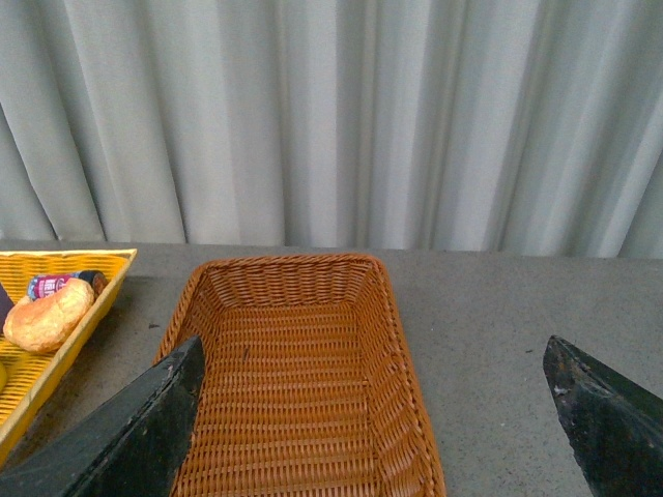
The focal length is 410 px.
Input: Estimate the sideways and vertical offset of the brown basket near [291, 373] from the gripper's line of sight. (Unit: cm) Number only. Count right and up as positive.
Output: (-5, -27)
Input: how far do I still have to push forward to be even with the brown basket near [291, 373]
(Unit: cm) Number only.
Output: 25
